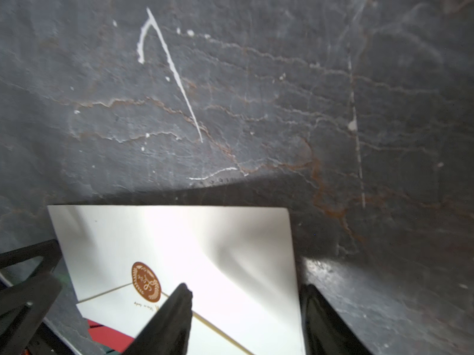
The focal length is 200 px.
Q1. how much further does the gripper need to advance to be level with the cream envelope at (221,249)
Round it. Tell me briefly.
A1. Looks like 3 centimetres.

